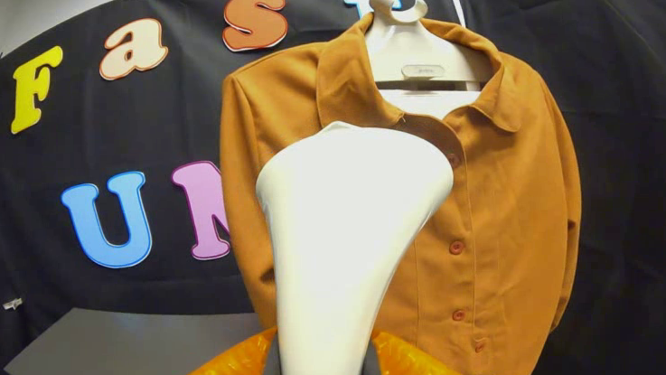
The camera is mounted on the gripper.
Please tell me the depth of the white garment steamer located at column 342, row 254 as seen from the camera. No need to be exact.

114 mm.

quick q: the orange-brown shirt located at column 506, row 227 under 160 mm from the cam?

No.

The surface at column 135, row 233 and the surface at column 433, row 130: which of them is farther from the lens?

The surface at column 135, row 233.

